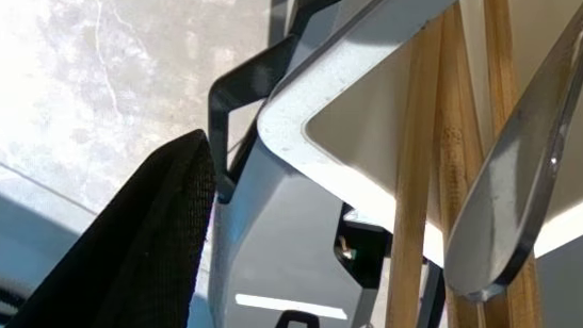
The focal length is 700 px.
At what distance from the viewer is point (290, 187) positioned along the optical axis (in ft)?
2.201

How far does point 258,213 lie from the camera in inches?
28.07

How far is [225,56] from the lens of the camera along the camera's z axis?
0.906 metres

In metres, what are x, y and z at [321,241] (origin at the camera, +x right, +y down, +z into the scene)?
(0.032, 0.081, 0.731)

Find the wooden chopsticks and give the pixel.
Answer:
[401,287]

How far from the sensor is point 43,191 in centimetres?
116.9

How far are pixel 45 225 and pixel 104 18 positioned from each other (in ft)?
1.533

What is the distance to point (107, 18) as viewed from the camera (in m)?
0.903

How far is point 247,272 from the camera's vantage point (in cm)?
78.8

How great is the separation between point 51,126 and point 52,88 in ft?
0.238

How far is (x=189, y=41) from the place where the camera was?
900 mm

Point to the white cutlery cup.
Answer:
(385,13)

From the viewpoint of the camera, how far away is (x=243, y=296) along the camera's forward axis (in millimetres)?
818

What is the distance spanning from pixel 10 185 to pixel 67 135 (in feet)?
0.580

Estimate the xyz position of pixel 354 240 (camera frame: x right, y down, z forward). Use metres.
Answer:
(0.069, 0.083, 0.751)

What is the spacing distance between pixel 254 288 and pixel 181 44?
32.1 cm
